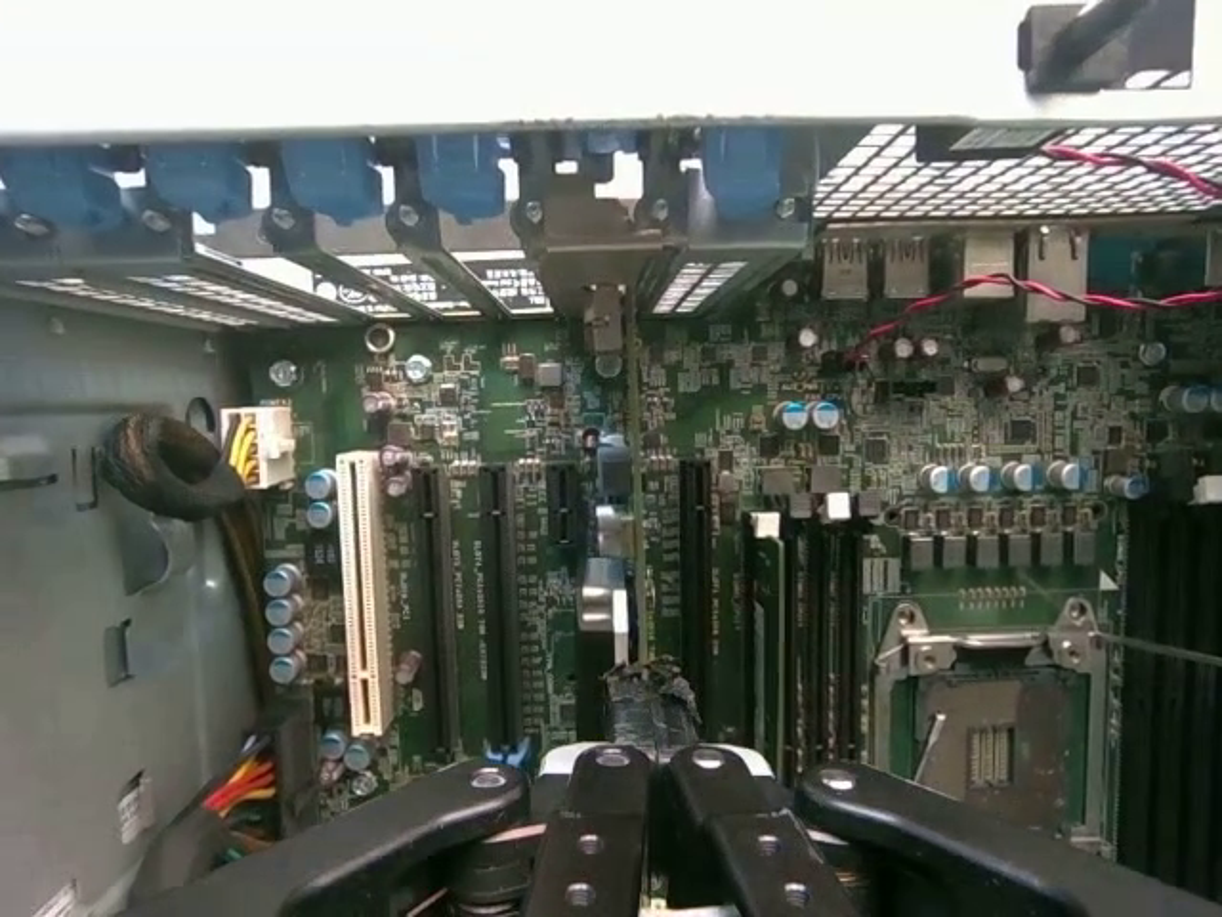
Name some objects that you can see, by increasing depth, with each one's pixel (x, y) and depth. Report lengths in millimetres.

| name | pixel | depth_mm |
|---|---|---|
| blue plastic clip | [338, 180] | 109 |
| blue plastic clip | [212, 182] | 110 |
| blue plastic clip | [71, 188] | 110 |
| blue plastic clip | [741, 167] | 110 |
| blue plastic clip | [461, 176] | 110 |
| white power connector | [262, 440] | 213 |
| white pci slot | [358, 472] | 221 |
| blue silver capacitor | [825, 415] | 226 |
| blue silver capacitor | [321, 484] | 227 |
| blue silver capacitor | [319, 514] | 227 |
| blue silver capacitor | [789, 415] | 227 |
| blue silver capacitor | [285, 579] | 230 |
| blue silver capacitor | [279, 612] | 230 |
| blue silver capacitor | [279, 640] | 230 |
| blue silver capacitor | [287, 669] | 231 |
| blue silver capacitor | [1188, 400] | 231 |
| blue silver capacitor | [1131, 486] | 232 |
| blue silver capacitor | [333, 744] | 234 |
| blue silver capacitor | [359, 755] | 234 |
| green motherboard | [907, 558] | 236 |

